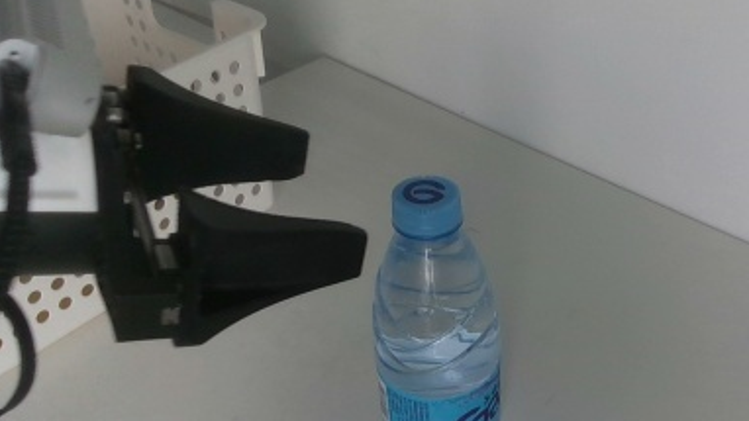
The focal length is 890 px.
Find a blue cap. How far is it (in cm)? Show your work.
Pixel: (426, 194)
Edges: (393, 207), (459, 207)
Size in pixels = 459 - 393 = 66 px
Physical size ≈ 3.0 cm
Distance from the camera = focal length · physical size / size in pixels = 890 · 3.0 / 66 = 40.5 cm
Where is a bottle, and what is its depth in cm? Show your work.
Pixel: (434, 312)
Edges: (373, 322), (499, 322)
Size in pixels = 499 - 373 = 126 px
Physical size ≈ 6.3 cm
Distance from the camera = focal length · physical size / size in pixels = 890 · 6.3 / 126 = 44.5 cm
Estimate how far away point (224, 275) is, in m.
0.310
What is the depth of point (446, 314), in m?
0.423
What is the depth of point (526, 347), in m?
0.577
